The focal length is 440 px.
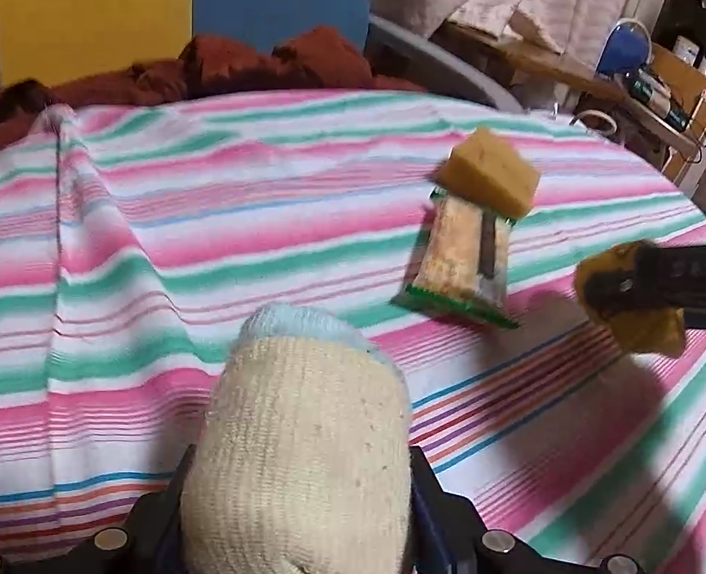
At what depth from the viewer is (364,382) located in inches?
3.99

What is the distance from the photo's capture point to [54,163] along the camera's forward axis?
0.834 ft

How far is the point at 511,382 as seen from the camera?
0.203m

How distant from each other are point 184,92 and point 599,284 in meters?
0.588

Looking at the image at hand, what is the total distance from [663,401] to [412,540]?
0.744ft

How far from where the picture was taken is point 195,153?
28.1 cm

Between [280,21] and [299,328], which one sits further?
[280,21]

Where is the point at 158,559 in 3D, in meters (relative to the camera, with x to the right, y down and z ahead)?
(-0.035, 0.049, 0.063)

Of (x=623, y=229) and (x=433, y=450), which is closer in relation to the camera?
(x=433, y=450)

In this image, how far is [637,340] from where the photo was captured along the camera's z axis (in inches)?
7.90

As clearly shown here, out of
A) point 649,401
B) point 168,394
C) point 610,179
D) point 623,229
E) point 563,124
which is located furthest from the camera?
point 563,124

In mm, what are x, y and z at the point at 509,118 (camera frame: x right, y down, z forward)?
(177, -191, 451)

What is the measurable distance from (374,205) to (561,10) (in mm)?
1337

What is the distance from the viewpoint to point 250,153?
0.293 metres

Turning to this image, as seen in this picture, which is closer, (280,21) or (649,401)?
(649,401)

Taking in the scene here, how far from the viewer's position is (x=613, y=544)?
0.147m

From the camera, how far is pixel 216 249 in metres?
0.224

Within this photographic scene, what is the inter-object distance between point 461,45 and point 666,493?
925 millimetres

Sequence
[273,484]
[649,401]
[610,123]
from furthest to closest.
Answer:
[610,123] → [649,401] → [273,484]

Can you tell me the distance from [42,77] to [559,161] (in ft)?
2.736

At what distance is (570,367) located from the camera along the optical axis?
0.222 metres

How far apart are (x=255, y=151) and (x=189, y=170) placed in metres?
0.051

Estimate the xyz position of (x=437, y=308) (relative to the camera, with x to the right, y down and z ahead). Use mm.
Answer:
(45, 11, 230)
